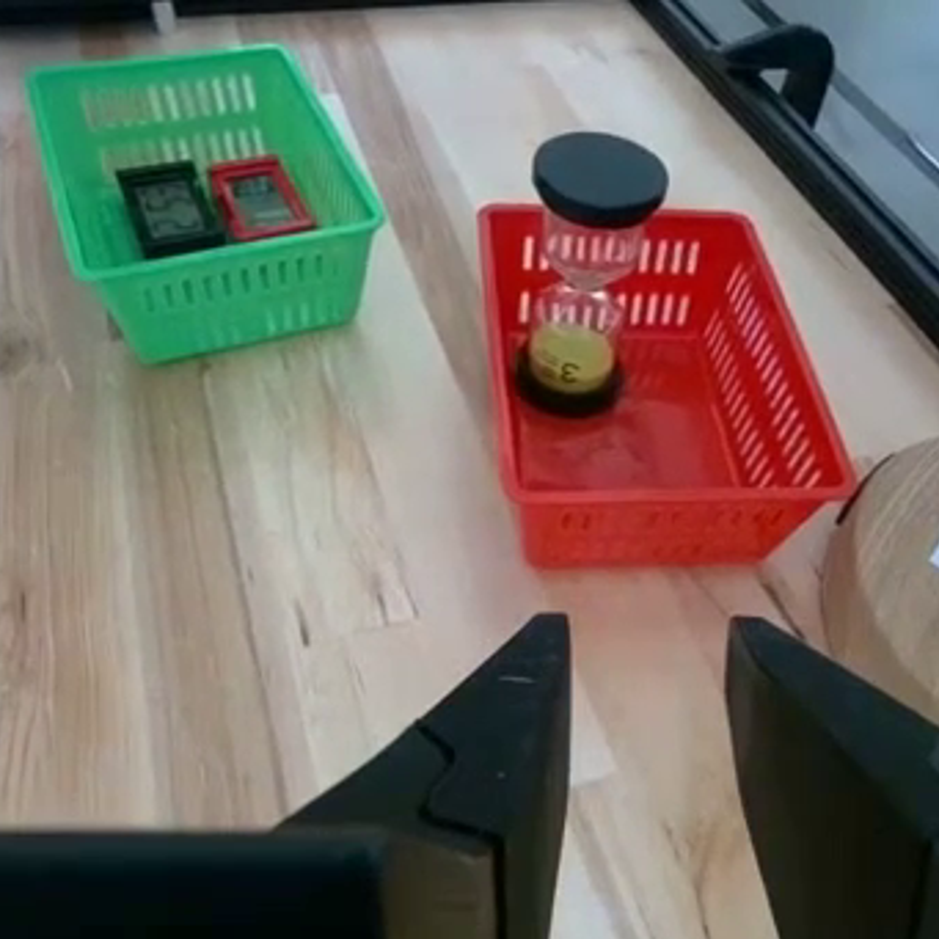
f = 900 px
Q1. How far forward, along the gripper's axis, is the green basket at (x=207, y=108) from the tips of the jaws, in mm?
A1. 364 mm

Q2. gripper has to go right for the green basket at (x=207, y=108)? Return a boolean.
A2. False

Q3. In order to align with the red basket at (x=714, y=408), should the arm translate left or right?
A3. Right

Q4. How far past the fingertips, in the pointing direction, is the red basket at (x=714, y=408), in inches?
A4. 10.8 in

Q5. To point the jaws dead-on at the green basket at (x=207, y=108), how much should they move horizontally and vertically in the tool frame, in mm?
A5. Left by 181 mm; up by 82 mm

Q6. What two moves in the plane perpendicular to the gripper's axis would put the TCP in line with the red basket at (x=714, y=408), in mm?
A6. Right by 52 mm; down by 41 mm

